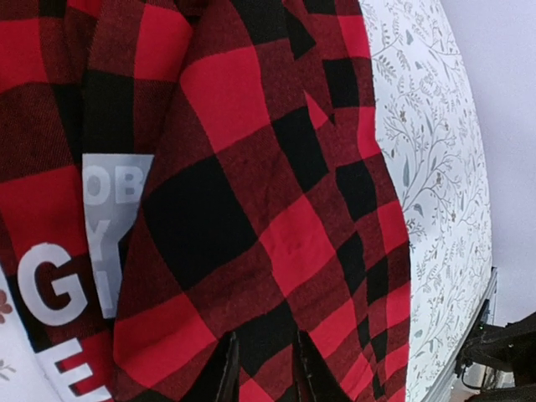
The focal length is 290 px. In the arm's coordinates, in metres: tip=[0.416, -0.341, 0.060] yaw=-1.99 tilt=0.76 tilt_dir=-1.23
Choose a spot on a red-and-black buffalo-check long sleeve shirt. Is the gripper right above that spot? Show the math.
Red-and-black buffalo-check long sleeve shirt: pixel (269, 230)
Going straight down, the gripper lands at: (228, 316)
Gap right in the image ≈ 0.020 m
Gap up in the image ≈ 0.039 m
Image right, in the arm's axes = (cos(yaw), sin(yaw)) = (cos(-1.99), sin(-1.99)) = (-0.407, -0.913)
Image up, in the arm's axes = (-sin(yaw), cos(yaw)) = (0.913, -0.407)
Move = gap right × image right + gap up × image up = 0.020 × (-0.407, -0.913) + 0.039 × (0.913, -0.407) = (0.027, -0.034) m
Goal = tip + move = (0.416, -0.341) + (0.027, -0.034) = (0.443, -0.375) m
Distance to move = √(0.027² + (-0.034)²) = 0.043 m
Lined up (within 0.02 m)? 0.043 ≥ 0.02, so no
